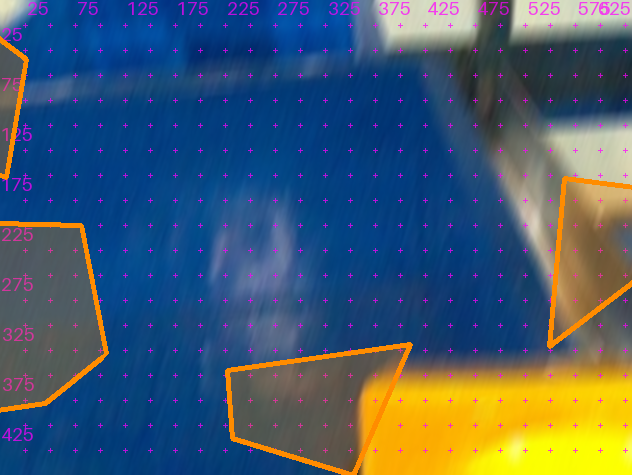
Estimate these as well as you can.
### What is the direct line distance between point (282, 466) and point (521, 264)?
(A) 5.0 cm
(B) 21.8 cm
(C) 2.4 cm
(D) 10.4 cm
B

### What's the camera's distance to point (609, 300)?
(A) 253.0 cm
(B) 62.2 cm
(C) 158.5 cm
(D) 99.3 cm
B

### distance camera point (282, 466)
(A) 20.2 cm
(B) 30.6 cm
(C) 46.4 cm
C

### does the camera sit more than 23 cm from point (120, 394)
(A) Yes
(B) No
A

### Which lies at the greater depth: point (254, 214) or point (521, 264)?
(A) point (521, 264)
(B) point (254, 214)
B

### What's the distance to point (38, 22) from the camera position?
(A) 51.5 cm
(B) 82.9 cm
B

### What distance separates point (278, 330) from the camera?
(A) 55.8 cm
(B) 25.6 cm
A

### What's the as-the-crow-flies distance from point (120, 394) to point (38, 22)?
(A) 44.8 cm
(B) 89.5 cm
A

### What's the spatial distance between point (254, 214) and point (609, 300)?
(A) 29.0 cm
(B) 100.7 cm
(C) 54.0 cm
A

